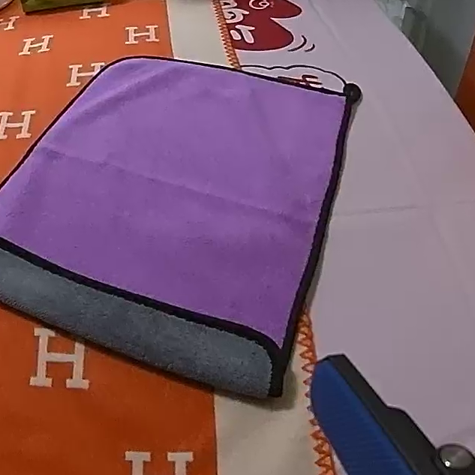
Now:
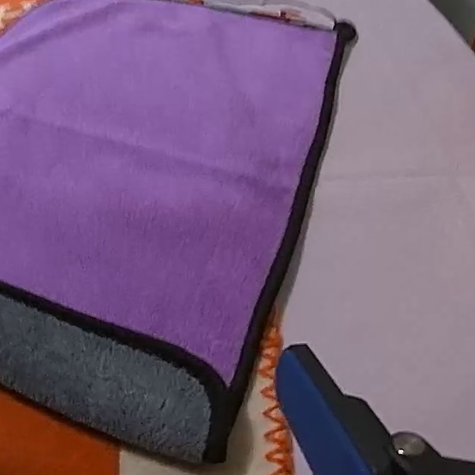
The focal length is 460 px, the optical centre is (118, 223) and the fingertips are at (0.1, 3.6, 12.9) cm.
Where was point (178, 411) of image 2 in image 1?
[252, 366]
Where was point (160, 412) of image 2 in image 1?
[241, 367]
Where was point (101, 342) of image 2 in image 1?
[199, 327]
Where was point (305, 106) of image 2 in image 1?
[323, 158]
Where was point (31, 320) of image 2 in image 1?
[150, 315]
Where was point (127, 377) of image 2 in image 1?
[218, 347]
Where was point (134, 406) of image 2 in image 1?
[225, 364]
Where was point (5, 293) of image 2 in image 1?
[129, 298]
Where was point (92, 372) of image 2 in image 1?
[196, 346]
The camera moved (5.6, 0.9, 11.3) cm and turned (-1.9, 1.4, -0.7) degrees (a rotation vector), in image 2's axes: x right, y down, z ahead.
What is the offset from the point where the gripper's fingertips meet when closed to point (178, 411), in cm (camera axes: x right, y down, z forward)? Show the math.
Same point in image 1: (252, 366)
Lens distortion: noticeable, but triangulation still works here
Corrected for the turn = (252, 366) rotated by (1.9, -1.4, 0.7) degrees = (237, 350)
Shift in y = 350 − 411 = -61 px
Pixels from centre = 350 − 223 = 127 px
Depth = (focal length × move down − pixels from centre × move ahead) / shift = (460 × 0.9 − 127 × 11.3) / (-61) = (414 − 1435.1) / (-61) = -1021.1 / (-61) = 16.7 cm
Right of the camera ≈ 2.3 cm
Down from the camera ≈ 7.3 cm
Offset = (right, down, depth) − fingertips = (2.3, 7.3, 16.7) − (0.1, 3.6, 12.9) = (2.2, 3.7, 3.8) cm
Between the fingers? no
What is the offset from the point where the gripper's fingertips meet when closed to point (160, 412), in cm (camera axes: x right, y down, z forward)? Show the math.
Same point in image 1: (241, 367)
Lens distortion: too large to triangulate
Estimated depth ≈ 17.7 cm
Right of the camera ≈ 1.7 cm
Down from the camera ≈ 7.8 cm
Offset = (right, down, depth) − fingertips = (1.7, 7.8, 17.7) − (0.1, 3.6, 12.9) = (1.6, 4.2, 4.8) cm
Between the fingers? no
